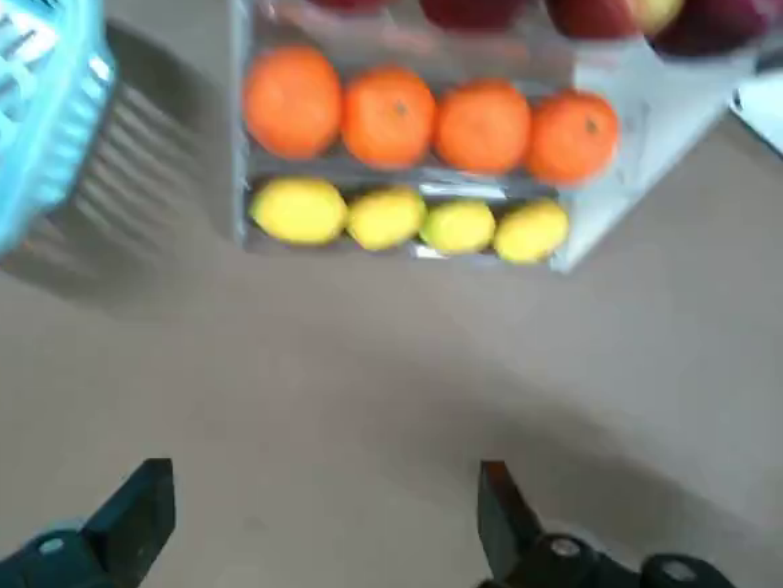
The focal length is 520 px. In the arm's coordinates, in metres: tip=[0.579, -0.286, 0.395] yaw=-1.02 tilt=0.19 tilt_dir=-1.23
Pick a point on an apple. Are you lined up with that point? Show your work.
Apple: at (593, 4)
Spot straight below the gripper: (286, 286)
Offset right in the image ≈ 0.163 m
Offset up in the image ≈ 0.187 m
Image right, in the arm's axes = (cos(yaw), sin(yaw)) = (cos(-1.02), sin(-1.02)) = (0.523, -0.852)
Image up, in the arm's axes = (-sin(yaw), cos(yaw)) = (0.852, 0.523)
Move = offset right × image right + offset up × image up = 0.163 × (0.523, -0.852) + 0.187 × (0.852, 0.523) = (0.245, -0.041) m
Target = tip + move = (0.579, -0.286) + (0.245, -0.041) = (0.824, -0.327) m
Distance to move = √(0.245² + (-0.041)²) = 0.248 m
Lined up (within 0.02 m)? 0.248 ≥ 0.02, so no
